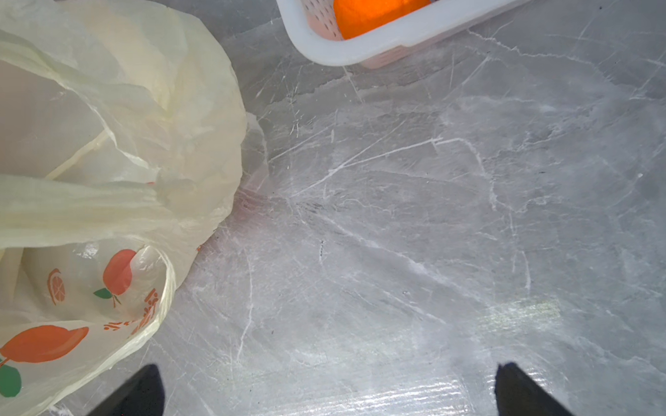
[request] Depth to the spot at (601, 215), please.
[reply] 25 centimetres.
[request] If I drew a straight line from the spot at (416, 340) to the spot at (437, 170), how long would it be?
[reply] 13 centimetres.
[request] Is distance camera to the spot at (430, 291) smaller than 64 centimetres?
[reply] Yes.
